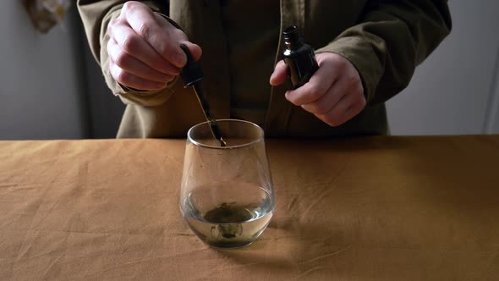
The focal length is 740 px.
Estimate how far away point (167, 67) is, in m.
0.738
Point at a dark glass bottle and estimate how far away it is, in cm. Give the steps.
Location: (298, 57)
Edges: (291, 26), (304, 83)
Size in pixels = sqrt((304 - 291)^2 + (83 - 26)^2) = 58 px
True size ≈ 5.7 cm
Depth = focal length * true size / size in pixels = 740 * 5.7 / 58 = 72.7 cm
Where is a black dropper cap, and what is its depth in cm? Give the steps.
Location: (190, 69)
Edges: (184, 45), (193, 84)
Size in pixels = sqrt((193 - 184)^2 + (84 - 45)^2) = 40 px
True size ≈ 3.9 cm
Depth = focal length * true size / size in pixels = 740 * 3.9 / 40 = 72.2 cm
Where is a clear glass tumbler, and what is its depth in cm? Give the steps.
Location: (226, 184)
Edges: (226, 119), (227, 246)
Size in pixels = sqrt((227 - 226)^2 + (246 - 119)^2) = 127 px
True size ≈ 11.4 cm
Depth = focal length * true size / size in pixels = 740 * 11.4 / 127 = 66.4 cm
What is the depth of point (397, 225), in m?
0.707
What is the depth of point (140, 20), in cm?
75.1
